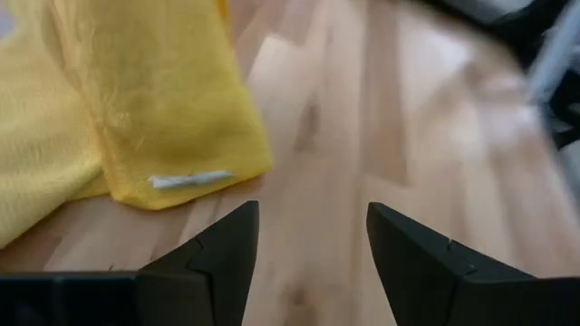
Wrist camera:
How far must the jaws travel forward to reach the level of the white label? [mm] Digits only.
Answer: 39
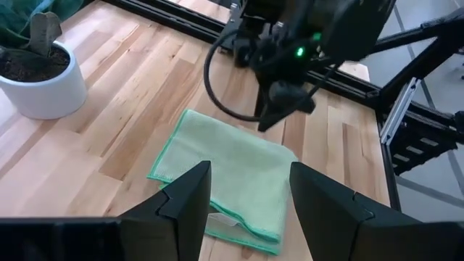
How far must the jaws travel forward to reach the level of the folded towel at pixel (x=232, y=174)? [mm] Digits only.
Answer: 246
